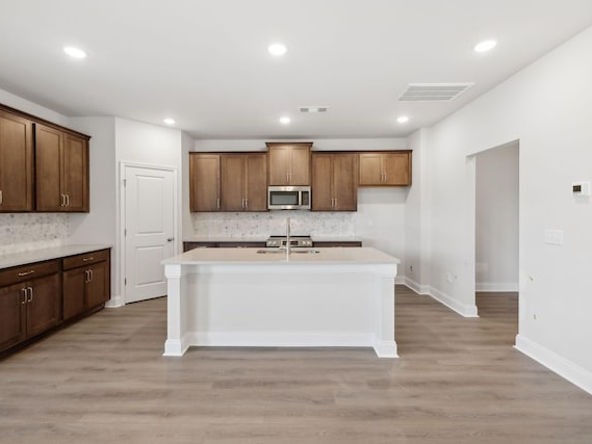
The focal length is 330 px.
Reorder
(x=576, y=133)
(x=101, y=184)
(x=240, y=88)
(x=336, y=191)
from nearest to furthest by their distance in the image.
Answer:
1. (x=576, y=133)
2. (x=240, y=88)
3. (x=101, y=184)
4. (x=336, y=191)

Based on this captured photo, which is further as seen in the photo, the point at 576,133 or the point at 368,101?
the point at 368,101

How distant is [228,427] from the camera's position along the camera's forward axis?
2.05 meters

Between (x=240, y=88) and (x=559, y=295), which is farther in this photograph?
(x=240, y=88)

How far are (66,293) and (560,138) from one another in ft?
16.5

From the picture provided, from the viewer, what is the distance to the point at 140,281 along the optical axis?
488 centimetres

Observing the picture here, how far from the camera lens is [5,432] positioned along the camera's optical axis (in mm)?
1987

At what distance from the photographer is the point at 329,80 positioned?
11.2ft

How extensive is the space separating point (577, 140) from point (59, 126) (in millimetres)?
5212

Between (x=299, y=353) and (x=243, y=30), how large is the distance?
2758 millimetres

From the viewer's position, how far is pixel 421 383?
2.59 m

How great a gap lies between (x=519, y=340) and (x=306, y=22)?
3385 mm

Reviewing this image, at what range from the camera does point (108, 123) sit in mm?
4583

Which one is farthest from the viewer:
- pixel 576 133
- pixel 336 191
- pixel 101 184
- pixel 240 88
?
pixel 336 191

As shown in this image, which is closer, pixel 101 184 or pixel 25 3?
pixel 25 3

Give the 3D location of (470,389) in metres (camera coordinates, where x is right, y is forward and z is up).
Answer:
(1.29, 2.50, -1.24)

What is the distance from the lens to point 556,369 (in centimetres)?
278

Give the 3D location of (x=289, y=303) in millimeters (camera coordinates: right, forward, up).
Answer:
(-63, 3273, -795)

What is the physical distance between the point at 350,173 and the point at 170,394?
4261 mm

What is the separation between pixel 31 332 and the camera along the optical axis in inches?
126

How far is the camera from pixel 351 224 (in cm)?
602

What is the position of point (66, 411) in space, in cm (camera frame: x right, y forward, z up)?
(-154, 220, -127)

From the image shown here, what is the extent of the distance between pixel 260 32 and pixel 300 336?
2.68m
